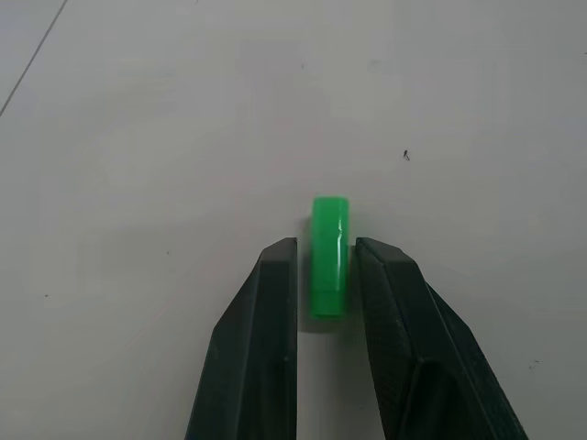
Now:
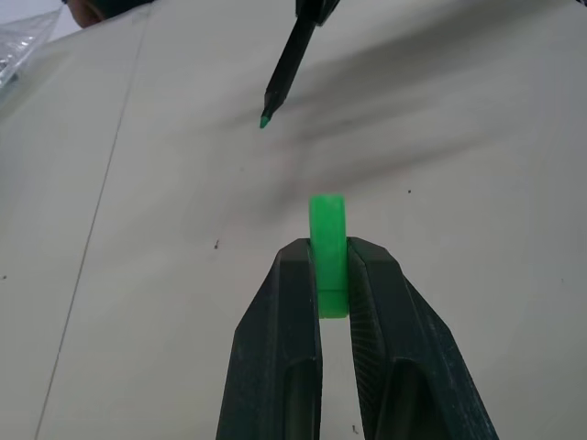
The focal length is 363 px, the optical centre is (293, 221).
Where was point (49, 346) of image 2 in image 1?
[34, 23]
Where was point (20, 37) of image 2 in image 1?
out of view
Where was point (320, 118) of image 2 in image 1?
out of view
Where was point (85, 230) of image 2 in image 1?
out of view
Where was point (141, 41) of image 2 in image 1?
out of view
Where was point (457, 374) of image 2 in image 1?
on the gripper
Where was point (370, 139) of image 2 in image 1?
out of view
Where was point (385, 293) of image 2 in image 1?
on the gripper
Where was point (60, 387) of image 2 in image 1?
[39, 64]
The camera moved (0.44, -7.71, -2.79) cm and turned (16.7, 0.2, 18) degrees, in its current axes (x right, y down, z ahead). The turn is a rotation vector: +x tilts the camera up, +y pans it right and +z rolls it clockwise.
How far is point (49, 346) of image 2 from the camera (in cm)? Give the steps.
In image 1: (34, 23)
Lens distortion: small
With the camera's turn undone = (34, 23) rotated by (-16.7, -0.2, -18) degrees = (22, 222)
Parallax in y = 222 - 346 = -124 px
Pixels from centre = 222 - 221 = 1 px
Depth = (focal length * move down - pixels from centre * move ahead) / parallax = (363 * (-7.71) - 1 * (-2.79)) / (-124) = (-2798.73 - (-2.79)) / (-124) = -2795.94 / (-124) = 22.5 cm
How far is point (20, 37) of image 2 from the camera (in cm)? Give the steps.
In image 1: out of view, so can't triangulate
Estimated depth ≈ 48.7 cm
